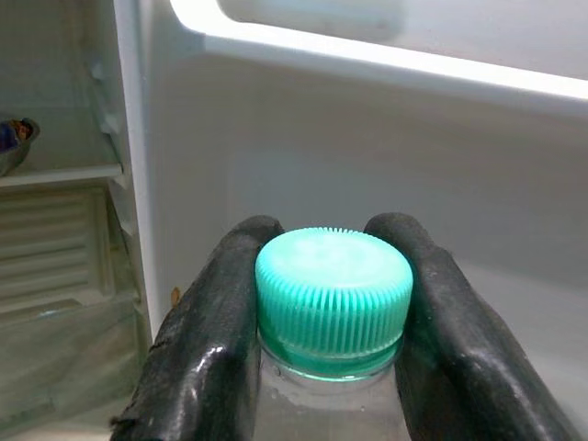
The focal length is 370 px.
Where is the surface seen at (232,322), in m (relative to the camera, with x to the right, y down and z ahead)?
(-0.009, 0.017, 0.059)

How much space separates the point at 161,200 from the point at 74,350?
1.464 feet

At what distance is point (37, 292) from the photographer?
0.45 meters

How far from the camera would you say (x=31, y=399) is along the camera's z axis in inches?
20.54

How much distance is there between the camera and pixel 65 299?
451mm

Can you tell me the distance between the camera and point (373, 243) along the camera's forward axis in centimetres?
7.6

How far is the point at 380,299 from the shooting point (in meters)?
0.06

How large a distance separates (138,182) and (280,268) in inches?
4.88

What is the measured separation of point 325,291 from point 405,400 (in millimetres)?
30

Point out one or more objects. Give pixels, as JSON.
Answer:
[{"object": "water bottle", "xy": [331, 386]}]

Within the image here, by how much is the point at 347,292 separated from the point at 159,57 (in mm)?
129

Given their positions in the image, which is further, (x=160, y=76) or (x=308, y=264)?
(x=160, y=76)

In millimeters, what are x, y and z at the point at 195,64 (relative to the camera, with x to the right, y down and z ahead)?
(-40, -64, 152)

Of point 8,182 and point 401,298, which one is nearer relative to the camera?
point 401,298

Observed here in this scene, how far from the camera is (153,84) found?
14.9cm

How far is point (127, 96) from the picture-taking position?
145mm

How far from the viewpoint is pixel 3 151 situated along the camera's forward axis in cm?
34.4
